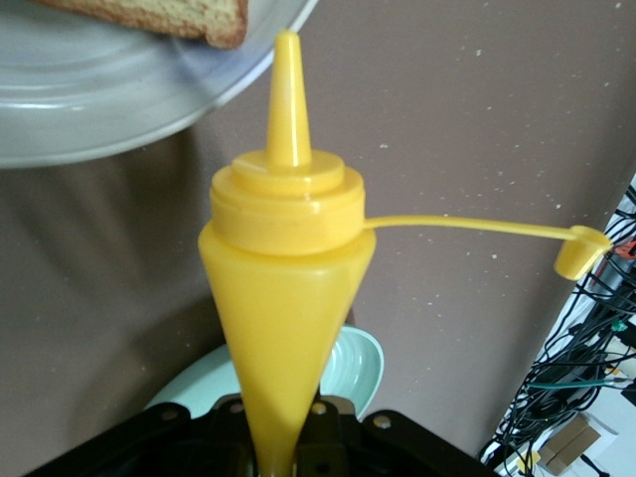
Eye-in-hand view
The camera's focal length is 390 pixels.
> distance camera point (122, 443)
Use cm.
9.9
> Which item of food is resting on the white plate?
A slice of bread.
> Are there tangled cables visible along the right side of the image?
Yes, there are.
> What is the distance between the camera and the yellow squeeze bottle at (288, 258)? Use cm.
8.5
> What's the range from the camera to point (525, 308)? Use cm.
50.6
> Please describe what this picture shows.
A black gripper is positioned at a yellow squeeze bottle with an open tethered cap, above a greyish-brown surface holding a white plate with bread and a mint-green dish, with tangled cables visible at the right.
